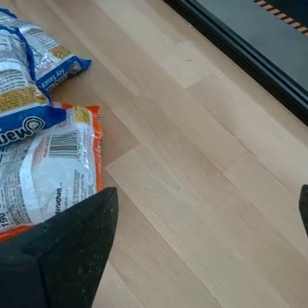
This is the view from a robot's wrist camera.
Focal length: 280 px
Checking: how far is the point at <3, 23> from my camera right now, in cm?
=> ~27.8cm
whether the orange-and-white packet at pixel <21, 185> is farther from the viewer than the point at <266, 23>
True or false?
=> false
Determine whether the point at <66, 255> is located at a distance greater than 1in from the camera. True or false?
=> true
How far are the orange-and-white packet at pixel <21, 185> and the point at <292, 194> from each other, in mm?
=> ~258mm
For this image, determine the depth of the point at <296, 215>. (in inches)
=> ~10.9in
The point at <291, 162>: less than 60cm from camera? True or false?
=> true
